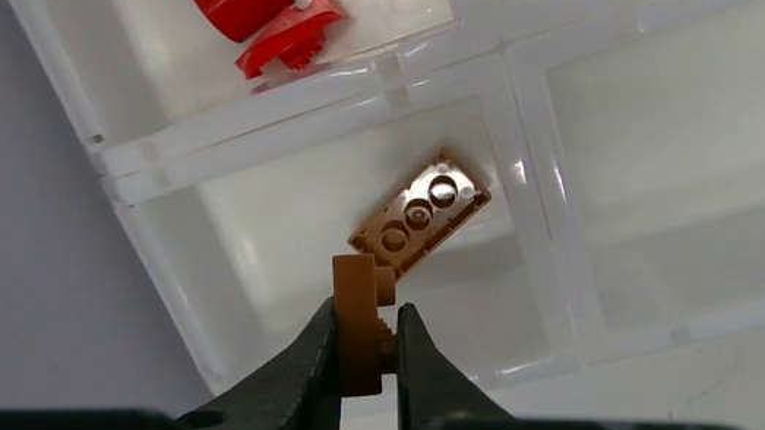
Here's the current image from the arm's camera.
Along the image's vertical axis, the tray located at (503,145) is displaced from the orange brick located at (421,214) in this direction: up.
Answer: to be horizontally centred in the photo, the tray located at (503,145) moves left.
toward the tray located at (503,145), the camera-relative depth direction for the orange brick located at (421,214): closer
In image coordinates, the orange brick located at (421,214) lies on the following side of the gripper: right.
